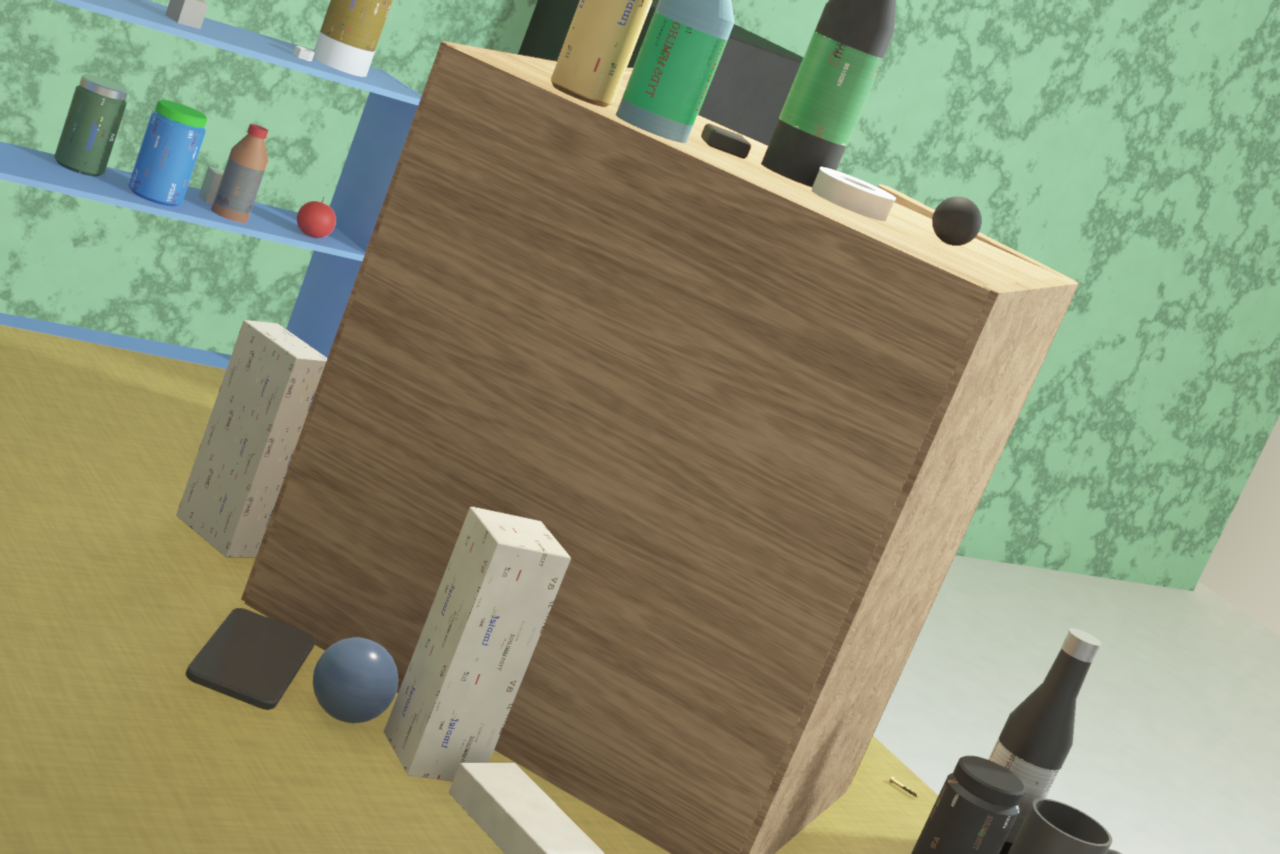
the plug @ (726,141) z distance from camera - 162 centimetres.
the ball @ (956,221) depth estimate - 158 centimetres.
depth reading for the box @ (250,438) - 177 centimetres.
d(the surface at (808,6), the plug @ (726,141)) - 334 centimetres.
viewer distance to the surface at (808,6) - 484 centimetres.
